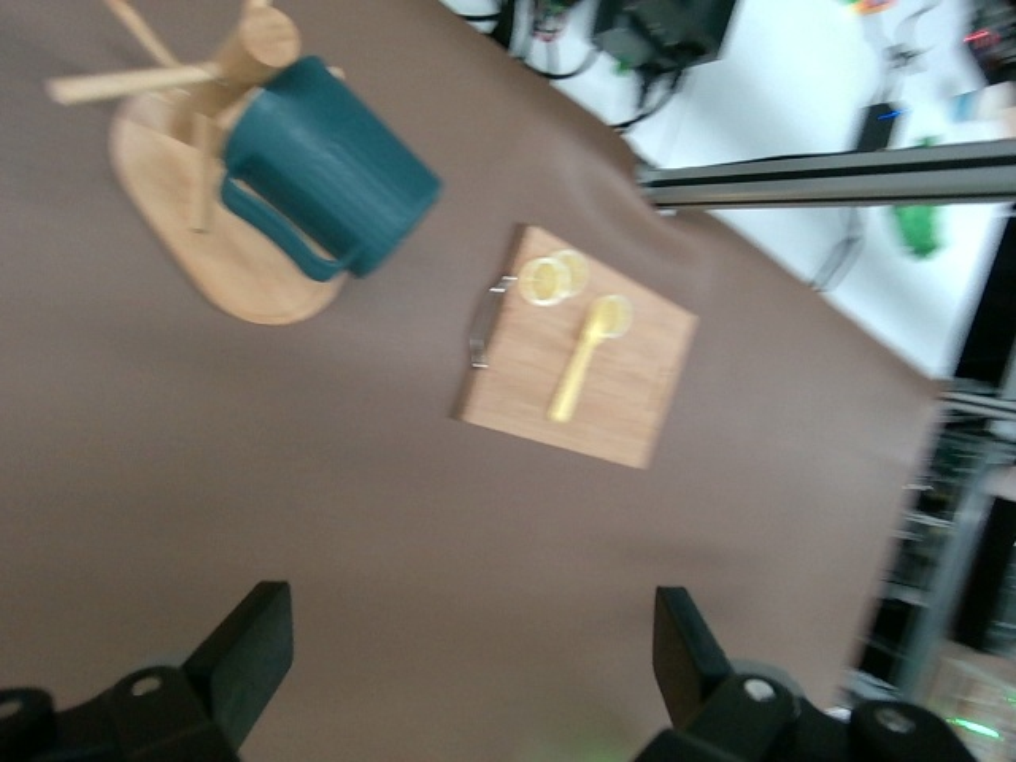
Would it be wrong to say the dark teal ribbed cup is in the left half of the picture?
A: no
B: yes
A
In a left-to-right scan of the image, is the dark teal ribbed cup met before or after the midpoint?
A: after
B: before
B
